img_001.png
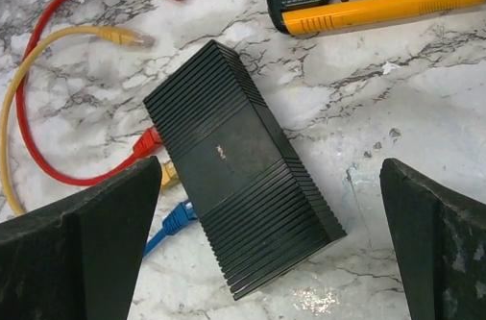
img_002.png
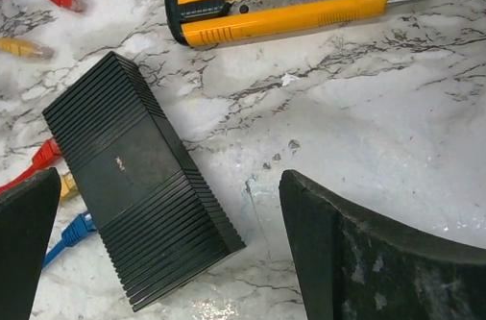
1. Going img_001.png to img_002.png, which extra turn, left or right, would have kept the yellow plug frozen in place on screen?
Left
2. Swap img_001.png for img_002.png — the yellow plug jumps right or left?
Left
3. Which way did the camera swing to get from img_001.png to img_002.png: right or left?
Right
